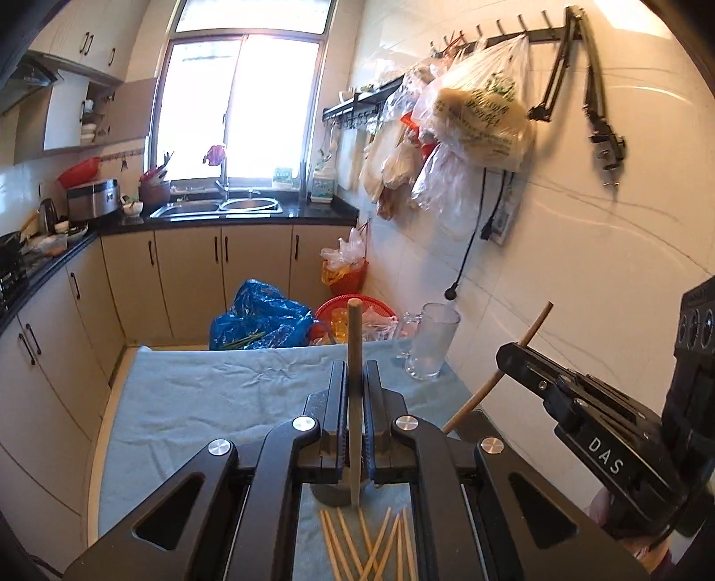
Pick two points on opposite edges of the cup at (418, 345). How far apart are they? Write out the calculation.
True size ~ 16.1 cm
Edges: (408, 373), (436, 303)
Size in the image = sqrt((436 - 408)**2 + (373 - 303)**2) = 75 px
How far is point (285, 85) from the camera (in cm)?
141.8
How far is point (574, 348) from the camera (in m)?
0.41
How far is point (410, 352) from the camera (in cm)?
57.4
